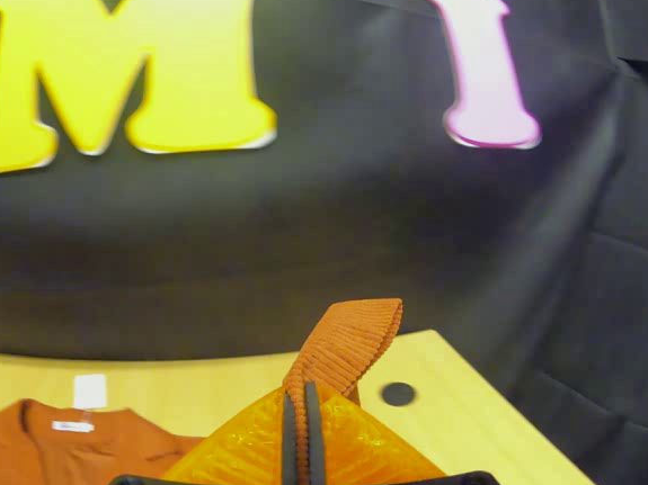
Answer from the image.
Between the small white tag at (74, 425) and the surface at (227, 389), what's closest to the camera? The small white tag at (74, 425)
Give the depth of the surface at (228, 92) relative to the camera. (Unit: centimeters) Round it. Approximately 34 centimeters
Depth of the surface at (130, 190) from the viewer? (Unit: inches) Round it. Approximately 14 inches
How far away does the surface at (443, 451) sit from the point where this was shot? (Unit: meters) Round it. Approximately 0.34 meters
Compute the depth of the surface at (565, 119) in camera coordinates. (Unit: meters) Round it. Approximately 0.48 meters
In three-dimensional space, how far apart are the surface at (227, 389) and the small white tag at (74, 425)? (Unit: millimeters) Approximately 226 millimeters
